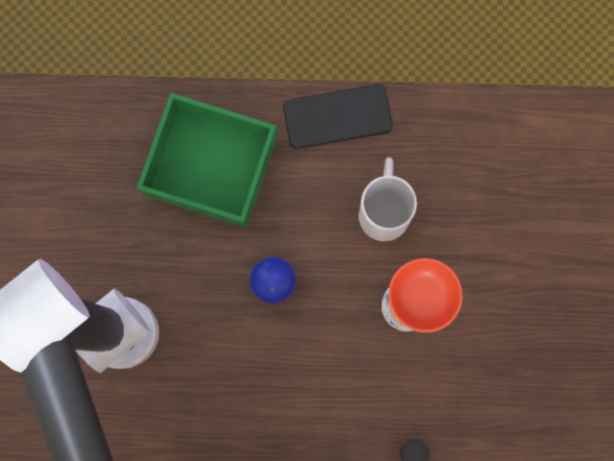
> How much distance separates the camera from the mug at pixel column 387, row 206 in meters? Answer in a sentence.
The mug at pixel column 387, row 206 is at a depth of 1.37 meters.
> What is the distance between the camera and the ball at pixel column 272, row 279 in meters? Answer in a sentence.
The camera is separated from the ball at pixel column 272, row 279 by 1.30 meters.
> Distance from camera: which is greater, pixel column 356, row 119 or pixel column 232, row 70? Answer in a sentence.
Of pixel column 356, row 119 and pixel column 232, row 70, the camera is farther from pixel column 232, row 70.
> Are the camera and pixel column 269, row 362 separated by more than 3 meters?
no
